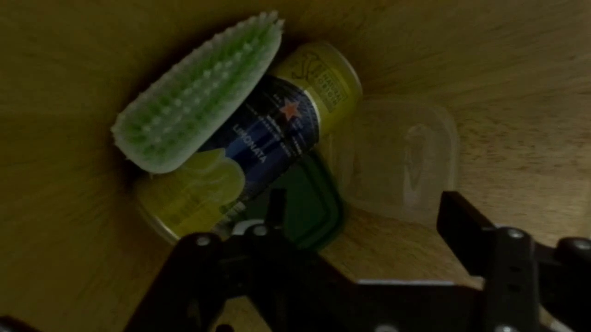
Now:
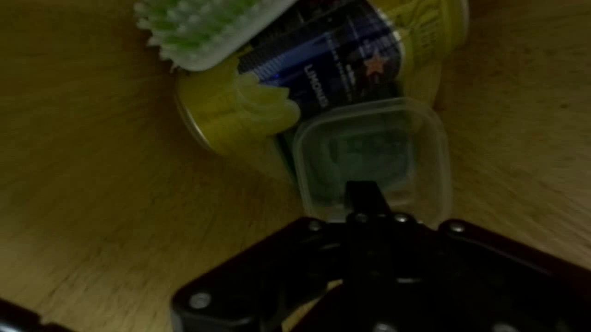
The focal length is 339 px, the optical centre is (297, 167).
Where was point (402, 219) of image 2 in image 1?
on the gripper
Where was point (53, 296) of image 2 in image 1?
out of view
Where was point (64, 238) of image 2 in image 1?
out of view
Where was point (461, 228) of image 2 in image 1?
on the gripper
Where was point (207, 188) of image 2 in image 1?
hidden
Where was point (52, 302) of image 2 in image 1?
out of view
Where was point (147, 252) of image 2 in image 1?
out of view
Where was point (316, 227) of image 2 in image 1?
on the gripper
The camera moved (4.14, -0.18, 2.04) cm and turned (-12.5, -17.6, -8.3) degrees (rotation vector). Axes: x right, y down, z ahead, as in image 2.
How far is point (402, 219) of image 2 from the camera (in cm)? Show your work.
Match in image 1: it moves with the camera, so can't triangulate
Depth by eye ~ 12.6 cm
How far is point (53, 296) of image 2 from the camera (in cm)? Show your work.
Match in image 1: out of view, so can't triangulate
Depth by eye ~ 13.6 cm
